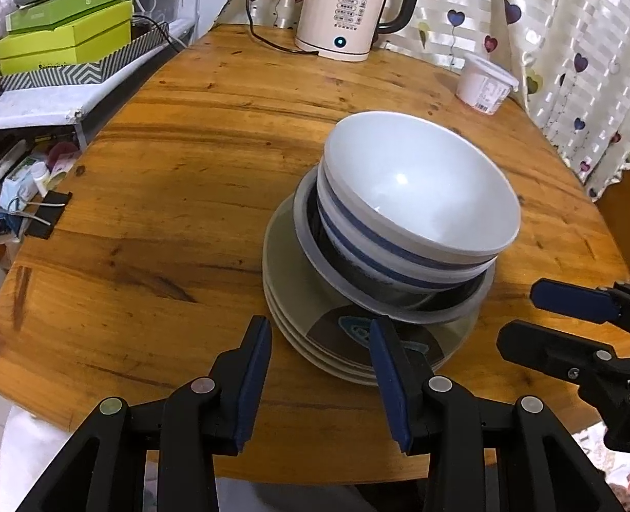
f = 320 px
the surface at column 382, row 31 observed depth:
48.7 cm
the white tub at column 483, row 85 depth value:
44.3 cm
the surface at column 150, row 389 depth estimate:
15.5 cm
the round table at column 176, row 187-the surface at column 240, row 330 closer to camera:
The surface at column 240, row 330
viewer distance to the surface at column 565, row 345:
9.4 cm
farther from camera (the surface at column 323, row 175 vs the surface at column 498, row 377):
The surface at column 498, row 377
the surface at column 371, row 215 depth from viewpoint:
12.2 cm
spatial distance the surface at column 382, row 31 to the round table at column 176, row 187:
51.0 cm
